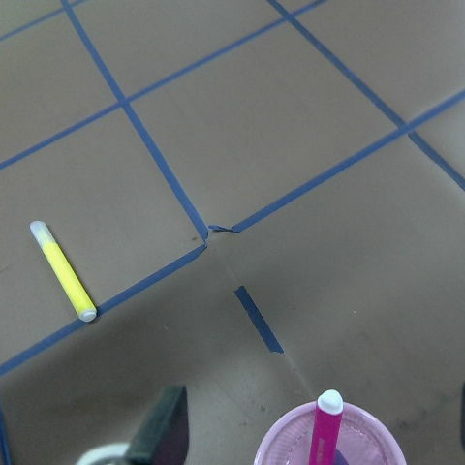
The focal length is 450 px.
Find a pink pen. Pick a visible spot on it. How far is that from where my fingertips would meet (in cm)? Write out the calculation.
Where the fingertips would meet: at (322, 398), depth ≈ 16.0 cm
Pink pen: at (328, 412), depth ≈ 25.3 cm
Ahead = object depth - fingertip depth = 25.3 - 16.0 = 9.3 cm
Right of the fingertips ≈ 1.0 cm
Down from the fingertips ≈ 4.3 cm
Distance = √(ahead² + right² + down²) = √(9.3² + 1.0² + 4.3²) = 10.3 cm
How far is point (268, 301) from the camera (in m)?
0.411
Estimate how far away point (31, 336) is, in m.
0.425
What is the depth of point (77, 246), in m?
0.466
